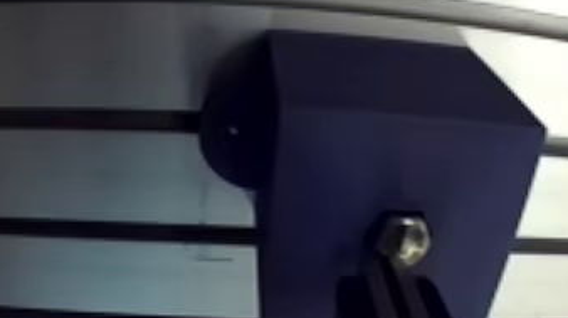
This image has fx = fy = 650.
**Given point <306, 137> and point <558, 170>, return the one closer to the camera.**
point <306, 137>

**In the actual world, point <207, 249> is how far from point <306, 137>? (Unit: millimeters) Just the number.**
116

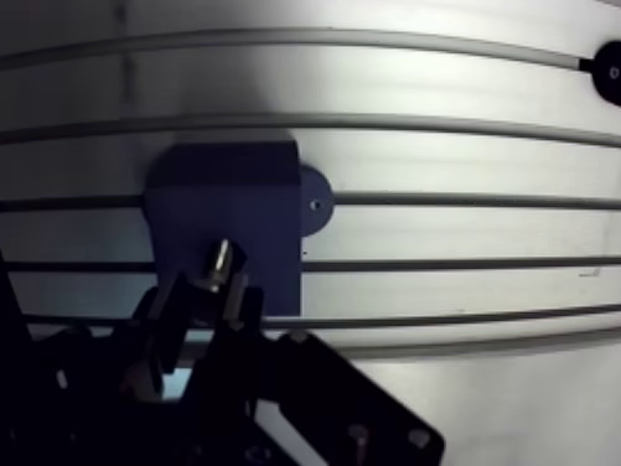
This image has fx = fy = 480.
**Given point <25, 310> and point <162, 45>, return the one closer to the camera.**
point <162, 45>

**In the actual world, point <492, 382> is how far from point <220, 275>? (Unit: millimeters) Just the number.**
291

